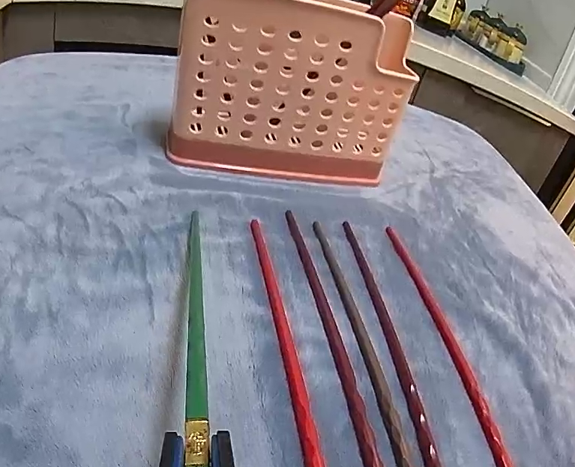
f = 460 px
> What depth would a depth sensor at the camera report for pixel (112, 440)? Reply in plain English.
It's about 17.0 centimeters away.
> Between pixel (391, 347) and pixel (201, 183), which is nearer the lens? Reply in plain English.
It looks like pixel (391, 347) is nearer.
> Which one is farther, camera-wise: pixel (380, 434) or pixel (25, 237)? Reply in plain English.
That's pixel (25, 237).
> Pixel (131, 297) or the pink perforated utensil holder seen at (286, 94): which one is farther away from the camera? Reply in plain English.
The pink perforated utensil holder seen at (286, 94) lies farther out.
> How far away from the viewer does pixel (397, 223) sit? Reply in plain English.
The camera is 36.6 centimeters from pixel (397, 223).
